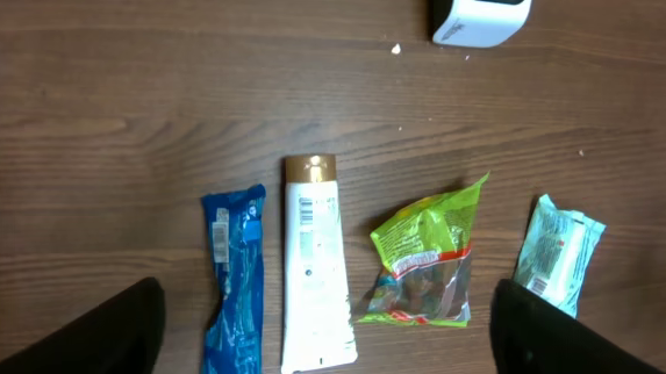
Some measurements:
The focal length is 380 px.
1. find the forward offset of the blue packet at (233, 345) from the fingertips along the approach axis
Tell me briefly.
Approximately 16.2cm.
2. Measure the sideways offset of the blue packet at (233, 345) from the jaws. Tell me briefly.
Looks like 8.2cm left.
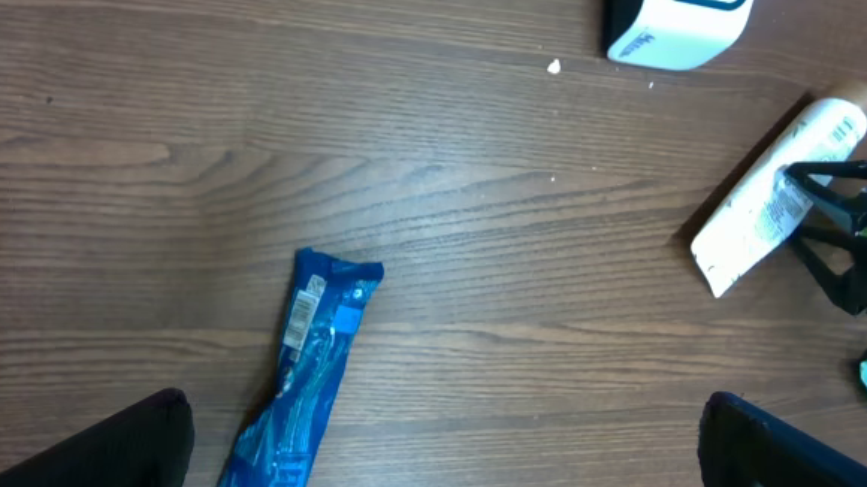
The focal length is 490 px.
3. find the forward offset of the blue packet from the fingertips along the approach axis
Tell me briefly.
Approximately 14.0cm.
4. Measure the sideways offset of the blue packet from the jaws. Tell me briefly.
Looks like 11.3cm left.
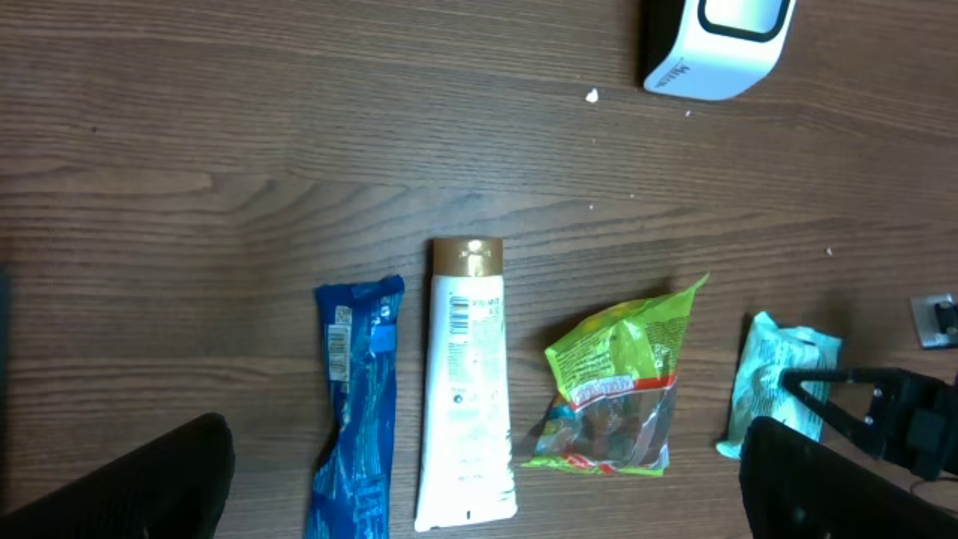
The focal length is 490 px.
5. find the forward offset of the blue packet at (348, 515) from the fingertips along the approach axis
Tell me briefly.
Approximately 14.6cm.
6. Measure the sideways offset of the tube at (467, 484) from the jaws. Tell me briefly.
Looks like 1.0cm left.
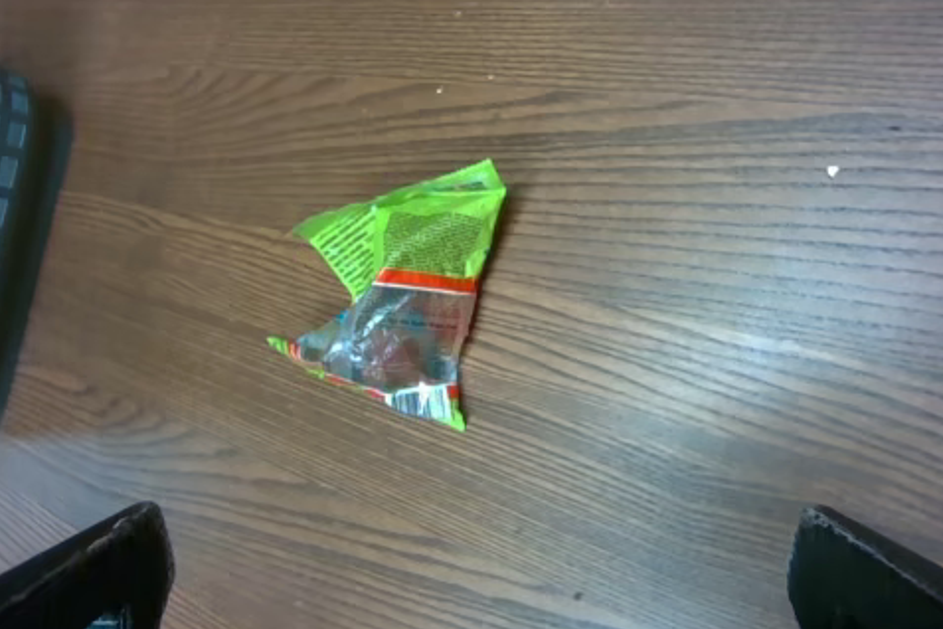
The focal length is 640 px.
7. find the forward offset of the bright green snack packet from the fingertips along the approach axis
Tell me briefly.
Approximately 28.1cm.
8. Measure the sideways offset of the bright green snack packet from the jaws. Tell me briefly.
Looks like 4.6cm left.
